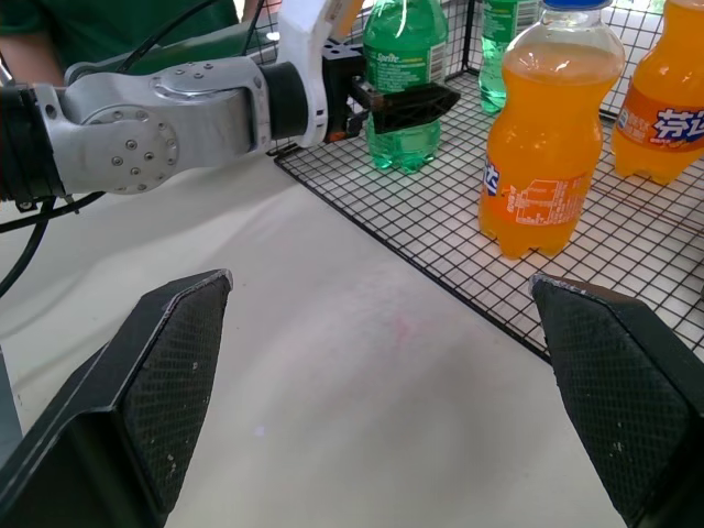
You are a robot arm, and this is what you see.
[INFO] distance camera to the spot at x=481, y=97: 41.2cm
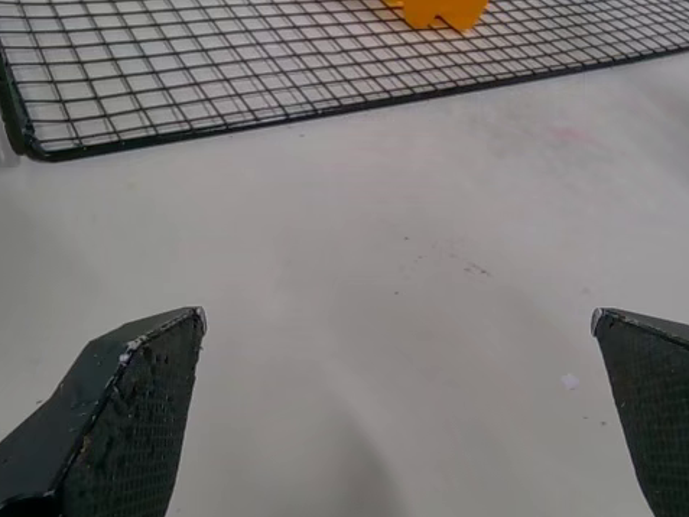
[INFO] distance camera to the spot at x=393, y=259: 18.4cm
